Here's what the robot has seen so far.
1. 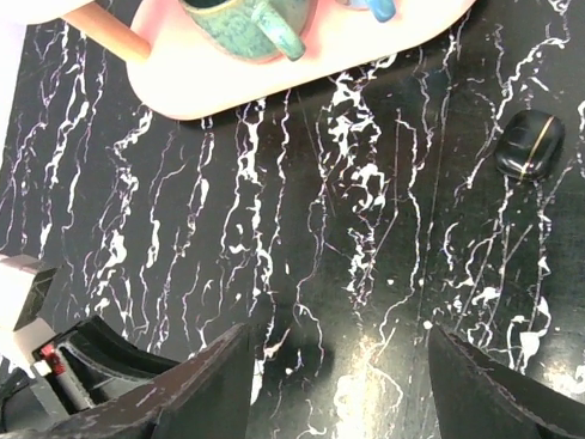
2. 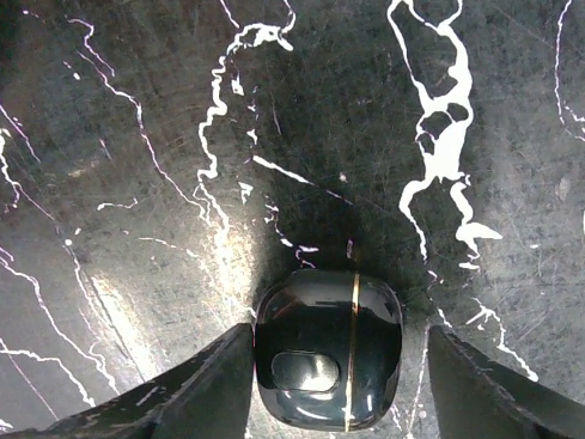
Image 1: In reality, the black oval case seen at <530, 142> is 45 millimetres wide.
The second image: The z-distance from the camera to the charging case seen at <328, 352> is 134 millimetres.
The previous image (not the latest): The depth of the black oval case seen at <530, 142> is 356 millimetres.
